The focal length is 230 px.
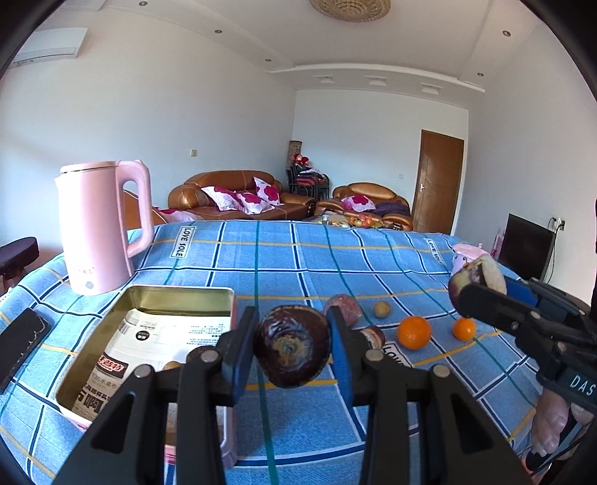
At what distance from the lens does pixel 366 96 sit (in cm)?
352.3

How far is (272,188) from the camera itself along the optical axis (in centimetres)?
329.7

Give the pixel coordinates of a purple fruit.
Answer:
[343, 305]

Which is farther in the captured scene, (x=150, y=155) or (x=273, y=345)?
(x=150, y=155)

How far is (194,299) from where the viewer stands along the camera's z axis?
10.59 inches

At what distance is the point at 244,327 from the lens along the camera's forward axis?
98 mm

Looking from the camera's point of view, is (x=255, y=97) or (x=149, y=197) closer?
(x=149, y=197)

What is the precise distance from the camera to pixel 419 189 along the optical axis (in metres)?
3.71

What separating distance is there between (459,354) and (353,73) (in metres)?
4.25

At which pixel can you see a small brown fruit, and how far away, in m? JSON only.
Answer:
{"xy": [382, 309], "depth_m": 0.306}

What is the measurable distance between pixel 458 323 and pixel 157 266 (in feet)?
1.72

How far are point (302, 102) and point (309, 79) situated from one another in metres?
0.69

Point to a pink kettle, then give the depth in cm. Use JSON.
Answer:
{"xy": [100, 231], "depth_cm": 26.8}

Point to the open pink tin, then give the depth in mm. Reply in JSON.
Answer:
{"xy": [179, 294], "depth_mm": 263}

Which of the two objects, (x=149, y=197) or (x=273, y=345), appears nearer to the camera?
(x=273, y=345)

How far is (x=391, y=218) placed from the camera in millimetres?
3147

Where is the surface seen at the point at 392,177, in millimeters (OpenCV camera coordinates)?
(1896, -1459, 3826)

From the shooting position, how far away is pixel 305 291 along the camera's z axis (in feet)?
1.20

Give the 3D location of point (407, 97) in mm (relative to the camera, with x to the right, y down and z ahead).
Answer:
(2221, -3032, 3201)

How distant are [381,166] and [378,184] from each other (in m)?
0.36

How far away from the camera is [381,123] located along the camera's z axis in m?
3.60
